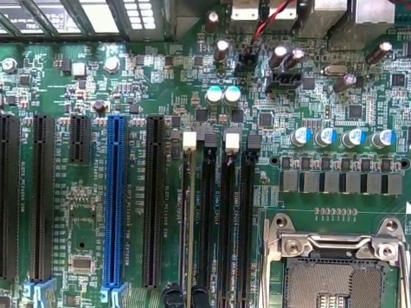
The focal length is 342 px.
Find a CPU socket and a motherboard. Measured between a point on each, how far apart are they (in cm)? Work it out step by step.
CPU socket: pixel (331, 295), depth ≈ 17.7 cm
Motherboard: pixel (81, 217), depth ≈ 18.9 cm
Offset across the image ≈ 13.9 cm
Depth offset = 18.9 − 17.7 = 1.2 cm
Straight-line distance = √(offset across the image² + depth offset²) = √(13.9² + 1.2²) = 14.0 cm
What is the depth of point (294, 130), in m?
0.175
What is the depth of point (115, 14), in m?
0.157
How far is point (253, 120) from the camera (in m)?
0.180
